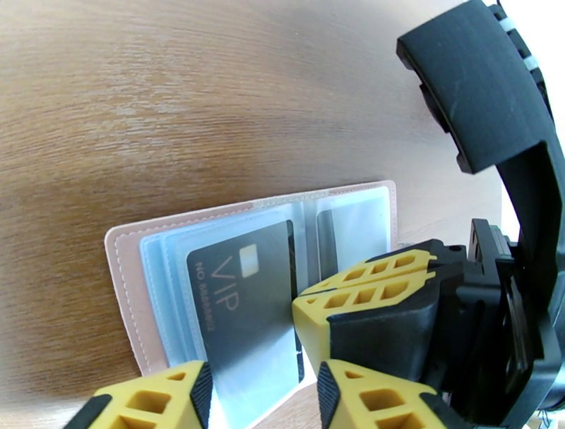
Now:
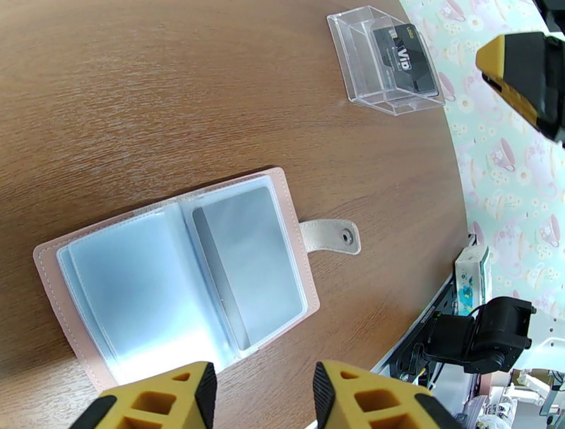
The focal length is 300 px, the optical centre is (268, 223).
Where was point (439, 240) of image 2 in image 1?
hidden
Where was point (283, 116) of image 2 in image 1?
[399, 124]
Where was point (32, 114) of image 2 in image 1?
[129, 44]
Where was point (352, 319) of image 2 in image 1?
hidden
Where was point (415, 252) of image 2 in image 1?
hidden
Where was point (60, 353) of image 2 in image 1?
[127, 368]
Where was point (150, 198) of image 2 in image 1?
[274, 191]
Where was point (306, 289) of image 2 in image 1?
hidden
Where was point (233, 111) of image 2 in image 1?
[361, 107]
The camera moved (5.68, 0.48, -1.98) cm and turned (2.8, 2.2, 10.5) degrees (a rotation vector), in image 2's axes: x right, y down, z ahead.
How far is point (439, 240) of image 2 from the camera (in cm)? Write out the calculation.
Match in image 1: hidden, so can't triangulate
Depth by eye ≈ 34.2 cm
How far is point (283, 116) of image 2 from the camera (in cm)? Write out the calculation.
Match in image 1: (399, 124)
Lens distortion: too large to triangulate
Depth by eye ≈ 20.2 cm
